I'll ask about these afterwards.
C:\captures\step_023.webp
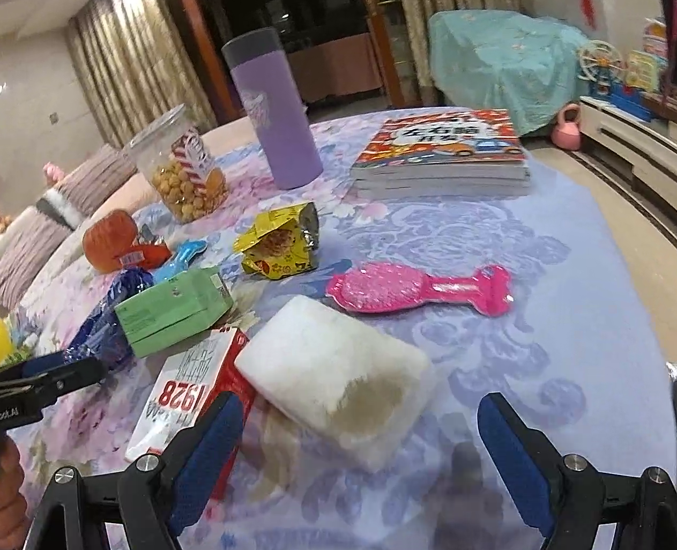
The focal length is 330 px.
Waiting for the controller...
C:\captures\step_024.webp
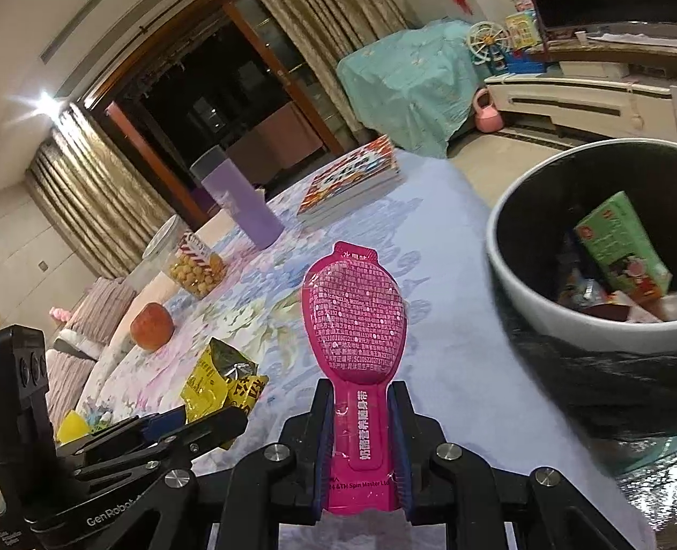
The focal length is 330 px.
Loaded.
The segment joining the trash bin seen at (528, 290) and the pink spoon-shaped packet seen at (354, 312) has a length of 9.1 centimetres.
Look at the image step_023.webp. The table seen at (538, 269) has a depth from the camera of 17.3 centimetres.
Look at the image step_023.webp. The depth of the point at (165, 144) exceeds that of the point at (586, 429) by 26.0 centimetres.
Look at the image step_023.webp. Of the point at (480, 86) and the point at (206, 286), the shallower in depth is the point at (206, 286).
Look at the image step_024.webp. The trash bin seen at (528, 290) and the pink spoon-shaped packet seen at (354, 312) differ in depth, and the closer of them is the pink spoon-shaped packet.
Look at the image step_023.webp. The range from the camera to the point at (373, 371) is 11.8 centimetres.
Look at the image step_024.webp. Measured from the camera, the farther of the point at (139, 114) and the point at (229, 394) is the point at (139, 114).
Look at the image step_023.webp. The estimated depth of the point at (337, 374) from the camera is 12.2 centimetres.
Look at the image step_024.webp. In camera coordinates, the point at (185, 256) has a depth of 55.3 centimetres.
